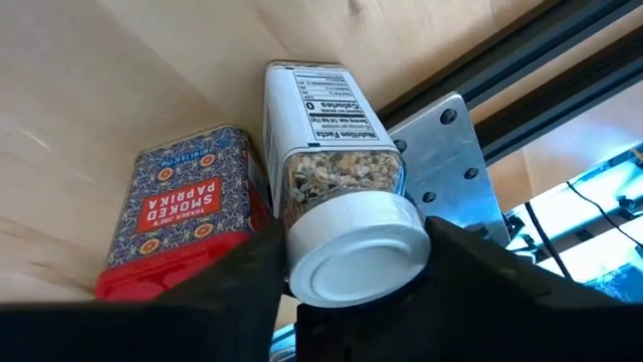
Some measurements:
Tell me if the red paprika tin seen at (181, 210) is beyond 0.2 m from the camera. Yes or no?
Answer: No
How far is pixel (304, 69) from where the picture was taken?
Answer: Looks like 14.5 cm.
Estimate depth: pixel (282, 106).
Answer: Depth: 12.3 cm.
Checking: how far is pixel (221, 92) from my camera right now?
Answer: Around 16.1 cm.
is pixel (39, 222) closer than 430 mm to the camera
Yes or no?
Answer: Yes
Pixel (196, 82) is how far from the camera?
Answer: Pixel (196, 82) sits about 15.6 cm away.
